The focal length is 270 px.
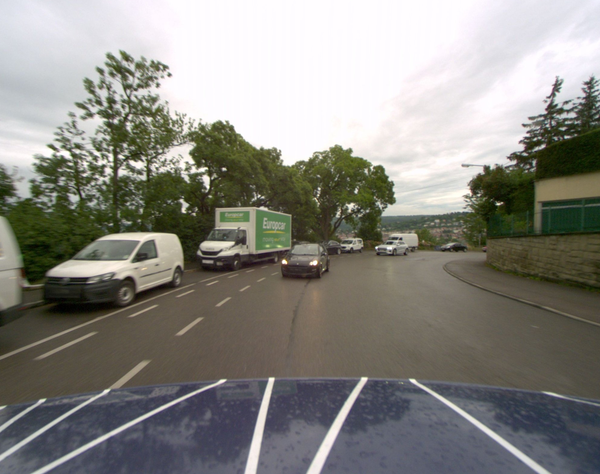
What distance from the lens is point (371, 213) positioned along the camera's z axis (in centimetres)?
3847

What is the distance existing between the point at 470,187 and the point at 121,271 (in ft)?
64.8

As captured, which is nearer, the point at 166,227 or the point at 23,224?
the point at 23,224

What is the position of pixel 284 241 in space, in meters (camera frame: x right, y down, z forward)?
(-1.20, 0.34, 19.03)

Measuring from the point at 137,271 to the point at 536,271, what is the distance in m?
14.4

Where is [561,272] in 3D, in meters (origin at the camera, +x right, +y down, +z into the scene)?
(8.85, 1.23, 10.41)

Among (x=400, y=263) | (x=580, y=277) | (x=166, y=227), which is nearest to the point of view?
(x=580, y=277)

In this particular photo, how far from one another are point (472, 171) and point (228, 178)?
69.8ft

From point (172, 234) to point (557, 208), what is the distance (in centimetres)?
1960

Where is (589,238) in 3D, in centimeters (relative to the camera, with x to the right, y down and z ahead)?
(865, 6, 930)

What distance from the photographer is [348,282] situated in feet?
40.6

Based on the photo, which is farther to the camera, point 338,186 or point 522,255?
point 338,186

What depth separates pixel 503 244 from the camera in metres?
15.6

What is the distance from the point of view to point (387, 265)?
22.7 m

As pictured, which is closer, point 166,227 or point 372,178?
point 166,227

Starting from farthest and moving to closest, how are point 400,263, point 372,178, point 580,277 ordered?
1. point 372,178
2. point 400,263
3. point 580,277

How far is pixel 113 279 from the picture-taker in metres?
5.67

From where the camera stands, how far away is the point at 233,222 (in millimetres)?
15033

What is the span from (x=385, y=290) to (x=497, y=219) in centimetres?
1155

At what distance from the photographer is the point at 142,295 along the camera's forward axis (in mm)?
6695

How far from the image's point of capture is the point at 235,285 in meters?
9.89

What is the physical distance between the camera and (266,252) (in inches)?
632

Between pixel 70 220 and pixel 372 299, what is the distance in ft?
37.1
